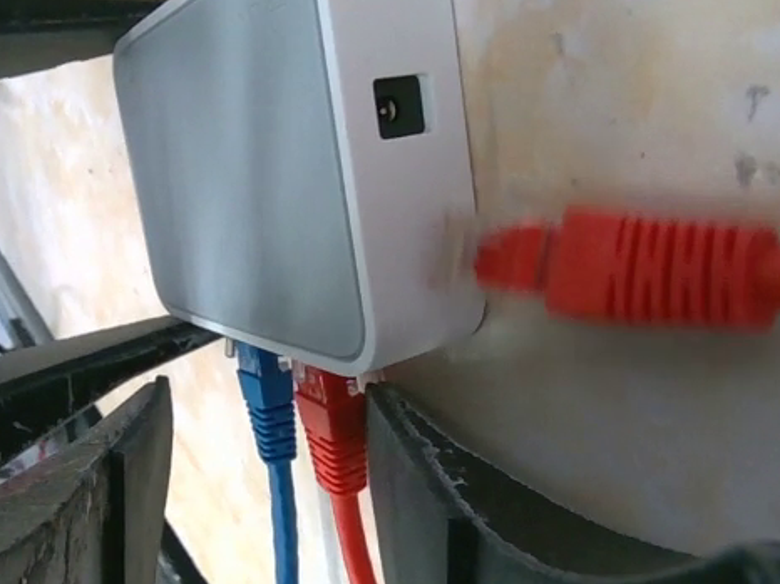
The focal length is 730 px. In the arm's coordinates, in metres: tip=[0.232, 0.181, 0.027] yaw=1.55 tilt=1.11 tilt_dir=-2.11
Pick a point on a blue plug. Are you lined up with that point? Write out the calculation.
Blue plug: pixel (263, 389)
Where the gripper would land if it went straight down: (295, 390)
Gap right in the image ≈ -0.012 m
Gap up in the image ≈ -0.005 m
Image right, in the arm's axes = (cos(yaw), sin(yaw)) = (cos(1.55), sin(1.55)) = (0.021, 1.000)
Image up, in the arm's axes = (-sin(yaw), cos(yaw)) = (-1.000, 0.021)
Move = gap right * image right + gap up * image up = -0.012 * (0.021, 1.000) + (-0.005) * (-1.000, 0.021) = (0.005, -0.012) m
Target = tip + move = (0.232, 0.181) + (0.005, -0.012) = (0.237, 0.169) m
Distance to move = sqrt(0.005^2 + (-0.012)^2) = 0.013 m
Lined up (within 0.02 m)? 0.013 < 0.02, so yes
